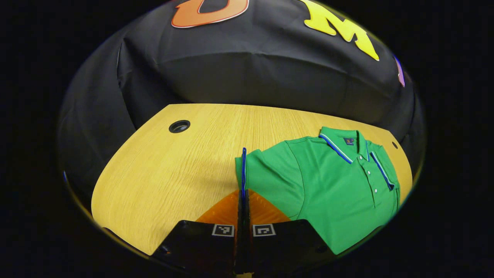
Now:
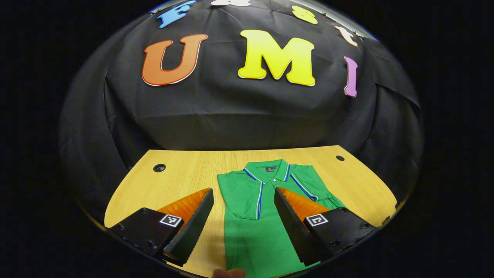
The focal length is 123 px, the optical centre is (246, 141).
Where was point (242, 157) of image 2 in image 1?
[308, 119]
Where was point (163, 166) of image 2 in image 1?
[187, 123]
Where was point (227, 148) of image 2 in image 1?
[285, 106]
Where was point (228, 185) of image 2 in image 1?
[307, 159]
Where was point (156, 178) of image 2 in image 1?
[174, 140]
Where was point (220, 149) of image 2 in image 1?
[275, 107]
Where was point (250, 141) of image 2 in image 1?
[316, 102]
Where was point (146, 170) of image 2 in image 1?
[157, 130]
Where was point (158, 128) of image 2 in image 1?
[186, 74]
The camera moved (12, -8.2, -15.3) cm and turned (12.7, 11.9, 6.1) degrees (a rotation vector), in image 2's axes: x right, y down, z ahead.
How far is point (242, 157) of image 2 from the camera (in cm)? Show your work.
In image 1: (308, 119)
Lens distortion: too large to triangulate
Depth by eye ≈ 50.2 cm
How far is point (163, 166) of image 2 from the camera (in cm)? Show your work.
In image 1: (187, 123)
Lens distortion: too large to triangulate
Depth by eye ≈ 39.2 cm
